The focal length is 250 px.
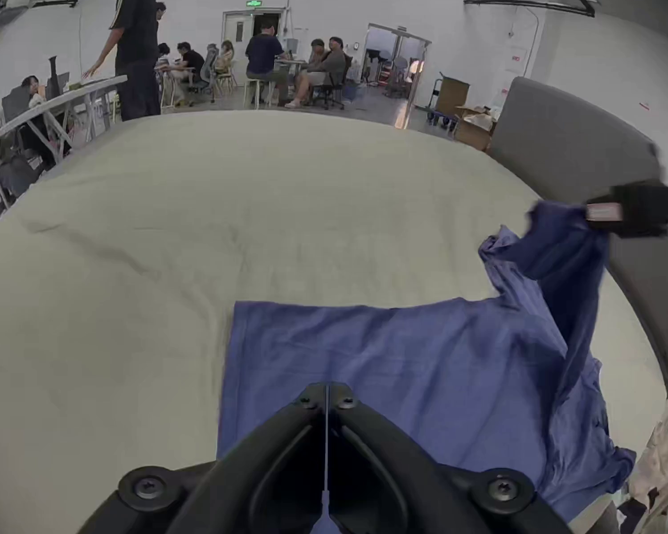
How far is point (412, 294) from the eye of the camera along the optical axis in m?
0.323

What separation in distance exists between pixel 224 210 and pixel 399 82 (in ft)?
24.578

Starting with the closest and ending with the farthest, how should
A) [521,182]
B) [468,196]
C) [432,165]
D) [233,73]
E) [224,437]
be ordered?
1. [224,437]
2. [468,196]
3. [432,165]
4. [521,182]
5. [233,73]

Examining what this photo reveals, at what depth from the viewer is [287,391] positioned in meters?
0.210

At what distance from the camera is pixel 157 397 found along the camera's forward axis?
0.175m

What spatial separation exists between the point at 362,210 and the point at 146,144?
28.01 inches

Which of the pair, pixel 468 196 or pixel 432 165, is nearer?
pixel 468 196

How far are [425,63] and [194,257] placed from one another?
7833mm

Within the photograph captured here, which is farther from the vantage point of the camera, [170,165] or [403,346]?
[170,165]

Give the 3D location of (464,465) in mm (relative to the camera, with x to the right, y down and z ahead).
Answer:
(126, 187, 172)

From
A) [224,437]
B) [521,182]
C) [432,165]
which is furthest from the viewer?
[521,182]

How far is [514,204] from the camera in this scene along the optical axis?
67.8 cm

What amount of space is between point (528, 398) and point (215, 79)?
507.1 cm

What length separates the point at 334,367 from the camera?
234mm

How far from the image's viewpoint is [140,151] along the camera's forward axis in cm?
54.5

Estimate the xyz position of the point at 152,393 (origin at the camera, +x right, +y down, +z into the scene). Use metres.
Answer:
(-0.168, 0.117, 0.176)

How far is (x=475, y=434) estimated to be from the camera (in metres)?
0.195

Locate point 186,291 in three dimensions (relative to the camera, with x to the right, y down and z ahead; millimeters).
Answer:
(-173, 28, 264)

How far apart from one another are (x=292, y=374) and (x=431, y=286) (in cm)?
22.3

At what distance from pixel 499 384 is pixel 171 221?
0.512 m

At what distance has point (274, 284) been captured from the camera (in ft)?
0.974

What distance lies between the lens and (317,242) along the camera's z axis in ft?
1.196
